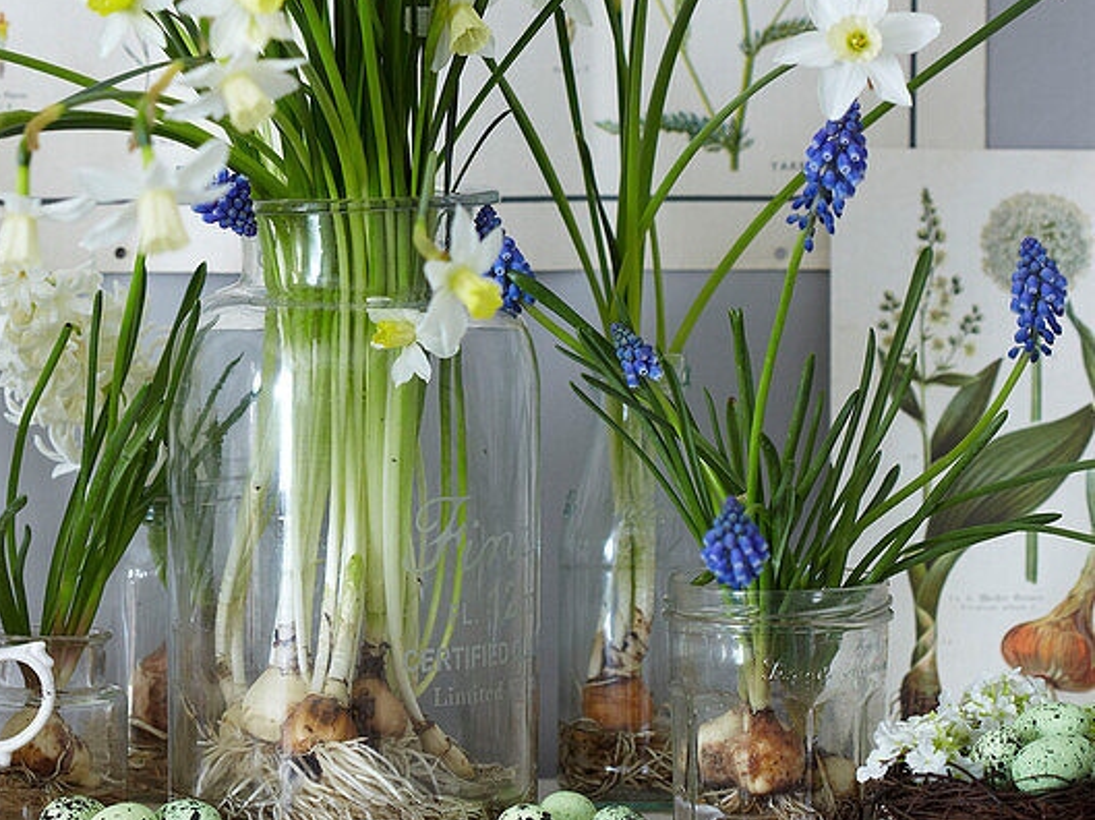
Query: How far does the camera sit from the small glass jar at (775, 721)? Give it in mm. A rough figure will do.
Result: 1064 millimeters.
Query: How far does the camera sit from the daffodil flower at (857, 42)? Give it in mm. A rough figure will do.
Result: 1061 millimeters.
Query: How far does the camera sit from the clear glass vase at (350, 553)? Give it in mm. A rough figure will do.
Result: 1059 millimeters.
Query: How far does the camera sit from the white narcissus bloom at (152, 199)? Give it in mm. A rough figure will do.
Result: 931 millimeters.
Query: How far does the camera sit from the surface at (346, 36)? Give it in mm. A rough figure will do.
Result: 1072 millimeters.
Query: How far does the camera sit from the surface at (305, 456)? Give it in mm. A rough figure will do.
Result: 1066 millimeters.
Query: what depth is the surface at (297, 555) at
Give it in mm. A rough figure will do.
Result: 1064 millimeters.
